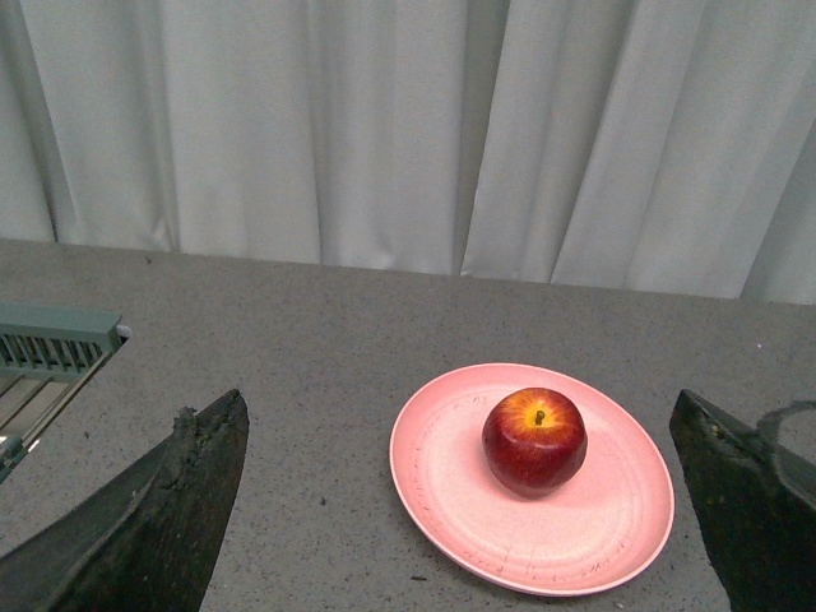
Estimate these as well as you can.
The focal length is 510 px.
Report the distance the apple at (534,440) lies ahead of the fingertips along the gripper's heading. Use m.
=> 0.198 metres.
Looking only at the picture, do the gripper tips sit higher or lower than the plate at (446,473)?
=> Higher.
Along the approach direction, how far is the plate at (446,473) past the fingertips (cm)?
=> 22.3 centimetres.
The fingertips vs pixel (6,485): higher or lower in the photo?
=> Higher.
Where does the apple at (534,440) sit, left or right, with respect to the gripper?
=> Right.
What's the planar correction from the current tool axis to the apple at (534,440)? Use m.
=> 0.084 metres to the right, then 0.201 metres down.
